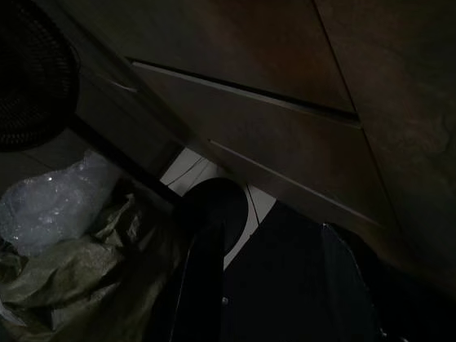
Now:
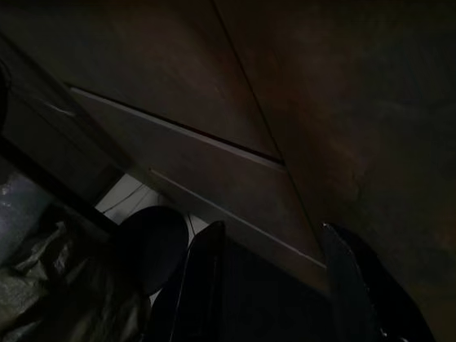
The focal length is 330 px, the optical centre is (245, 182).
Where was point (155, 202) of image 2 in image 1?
[214, 174]
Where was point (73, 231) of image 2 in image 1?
[141, 202]
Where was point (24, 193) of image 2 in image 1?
[98, 167]
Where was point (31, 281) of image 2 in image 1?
[109, 247]
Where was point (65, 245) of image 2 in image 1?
[136, 215]
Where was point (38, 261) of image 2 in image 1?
[114, 230]
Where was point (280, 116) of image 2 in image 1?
[357, 61]
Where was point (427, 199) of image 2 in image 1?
out of view
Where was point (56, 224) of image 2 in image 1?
[127, 196]
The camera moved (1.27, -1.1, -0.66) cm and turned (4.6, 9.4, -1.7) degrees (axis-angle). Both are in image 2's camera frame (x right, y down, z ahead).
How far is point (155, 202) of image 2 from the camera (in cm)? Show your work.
Match in image 1: (214, 174)
Lens distortion: small
With the camera's turn undone = (214, 174) rotated by (-4.6, -9.4, 1.7) degrees = (158, 199)
Parallax in x = 158 − 155 = 3 px, too small to triangulate
Depth by eye ≈ 116.4 cm
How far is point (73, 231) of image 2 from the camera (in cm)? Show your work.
Match in image 1: (141, 202)
Lens distortion: small
With the camera's turn undone = (141, 202) rotated by (-4.6, -9.4, 1.7) degrees = (75, 227)
Parallax in y = 227 − 231 = -4 px, too small to triangulate
Depth by eye ≈ 83.3 cm
